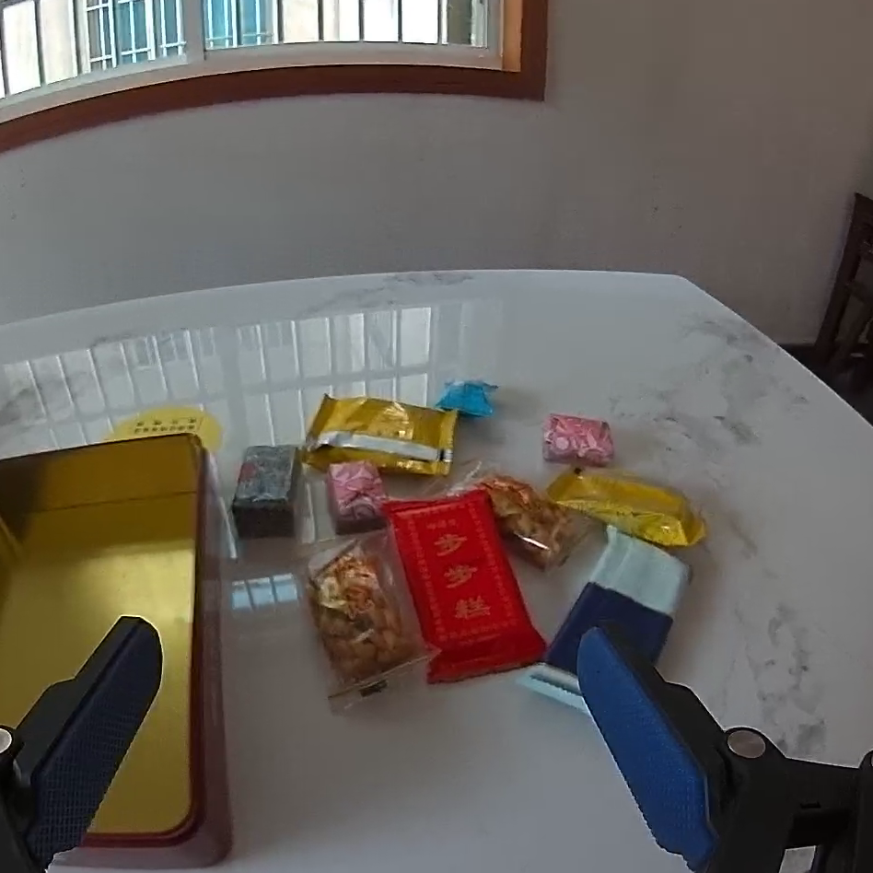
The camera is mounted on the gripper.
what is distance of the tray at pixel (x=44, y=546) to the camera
Looks like 32.1 cm.
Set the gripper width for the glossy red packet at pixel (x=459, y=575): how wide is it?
Best guess: 5.4 cm.
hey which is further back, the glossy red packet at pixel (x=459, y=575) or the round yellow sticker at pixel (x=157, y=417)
The round yellow sticker is more distant.
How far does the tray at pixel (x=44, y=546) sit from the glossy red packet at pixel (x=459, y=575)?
Looks like 25.8 cm.
